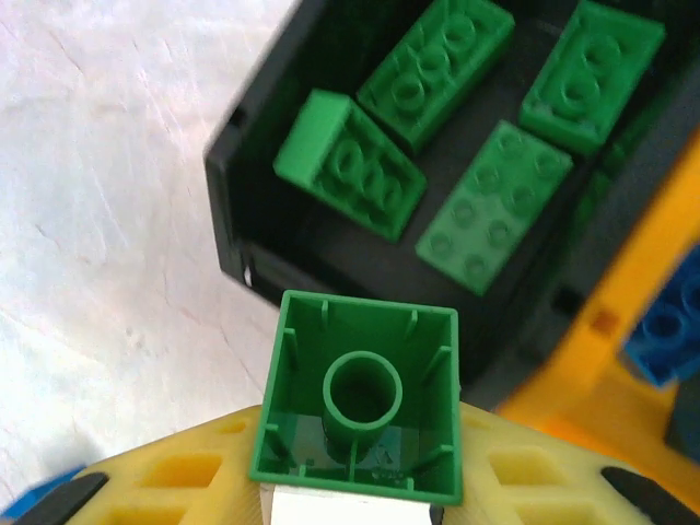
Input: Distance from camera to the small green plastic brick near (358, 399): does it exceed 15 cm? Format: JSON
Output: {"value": false}
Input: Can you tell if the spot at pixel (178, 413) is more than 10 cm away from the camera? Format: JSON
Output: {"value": true}
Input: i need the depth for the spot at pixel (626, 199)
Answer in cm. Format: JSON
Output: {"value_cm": 10.8}
